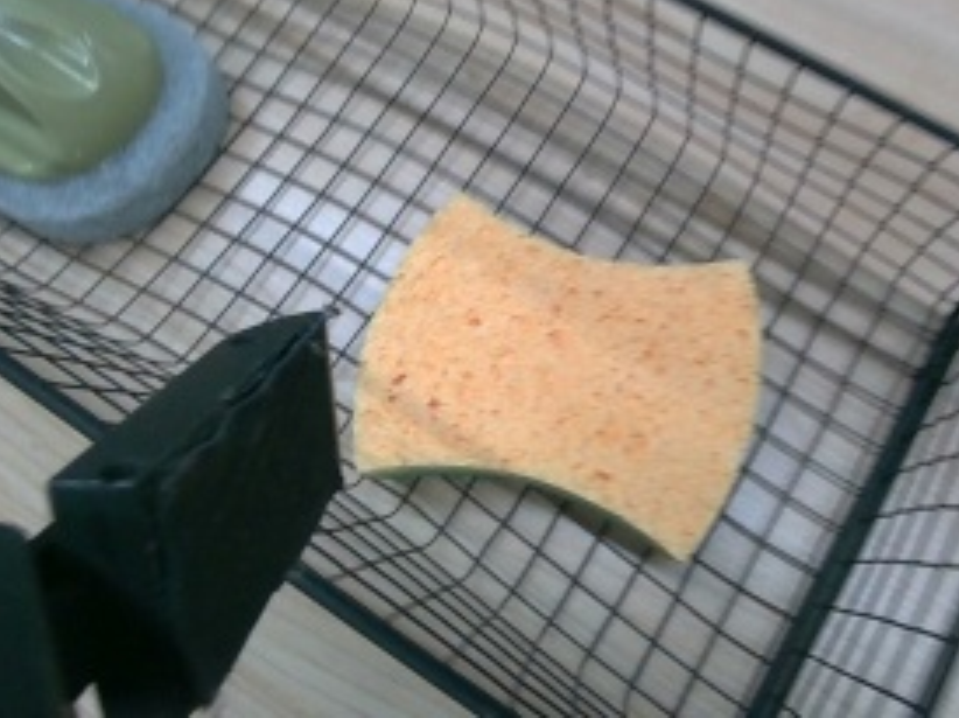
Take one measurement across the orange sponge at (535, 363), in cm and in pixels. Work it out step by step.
True size ~ 11.0 cm
Opposite edges: (372, 319), (754, 423)
Apparent size = sqrt((754 - 372)**2 + (423 - 319)**2) = 396 px
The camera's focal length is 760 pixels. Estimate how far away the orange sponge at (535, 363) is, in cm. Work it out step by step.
Depth = focal length * true size / apparent size = 760 * 11.0 / 396 = 21.1 cm
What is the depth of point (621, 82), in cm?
25.3
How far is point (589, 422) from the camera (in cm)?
20.5
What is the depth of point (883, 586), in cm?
20.1
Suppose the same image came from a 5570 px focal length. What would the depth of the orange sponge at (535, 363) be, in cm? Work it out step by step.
Depth = focal length * true size / apparent size = 5570 * 11.0 / 396 = 154.7 cm
